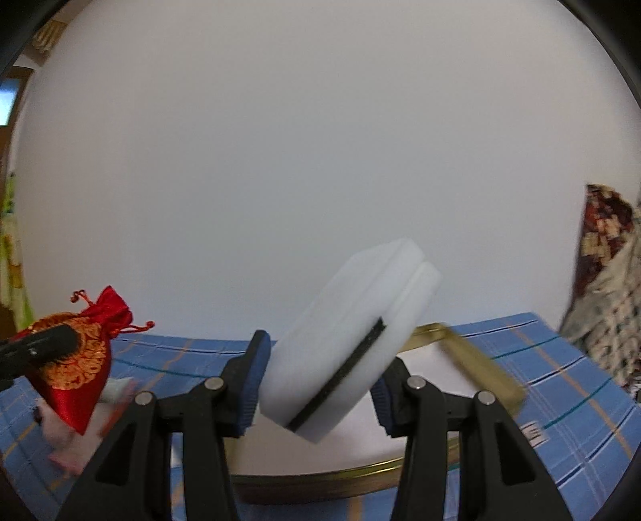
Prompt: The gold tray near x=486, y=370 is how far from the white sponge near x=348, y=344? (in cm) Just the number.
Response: 24.9

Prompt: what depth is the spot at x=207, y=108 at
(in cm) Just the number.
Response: 31.0

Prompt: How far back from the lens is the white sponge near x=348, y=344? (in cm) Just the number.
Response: 8.3

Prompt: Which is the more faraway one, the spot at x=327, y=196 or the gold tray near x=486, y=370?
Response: spot at x=327, y=196

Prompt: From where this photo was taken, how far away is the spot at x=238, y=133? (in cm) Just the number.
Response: 32.5

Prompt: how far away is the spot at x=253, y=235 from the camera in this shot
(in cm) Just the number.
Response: 38.6

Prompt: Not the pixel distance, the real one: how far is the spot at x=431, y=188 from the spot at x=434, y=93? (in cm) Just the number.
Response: 16.9

